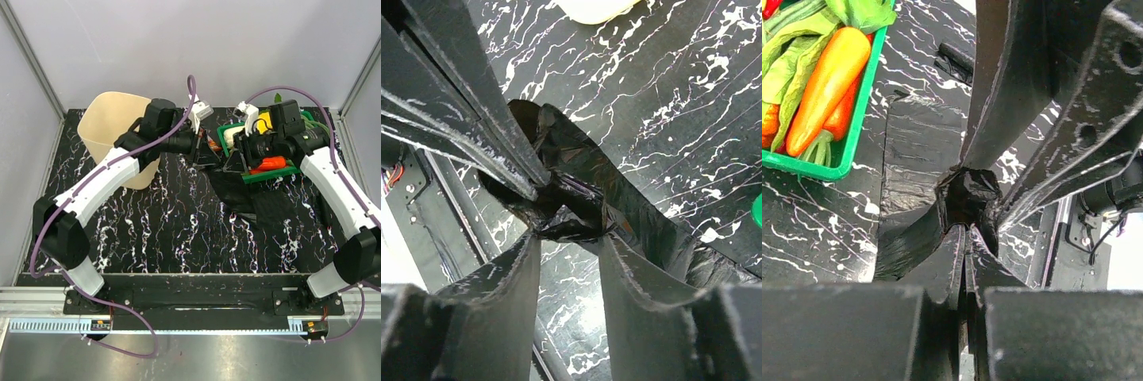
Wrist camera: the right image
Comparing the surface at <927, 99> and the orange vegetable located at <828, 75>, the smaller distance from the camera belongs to the orange vegetable located at <828, 75>.
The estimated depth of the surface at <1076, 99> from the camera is 9.9cm.
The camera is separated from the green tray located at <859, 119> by 36.6cm.
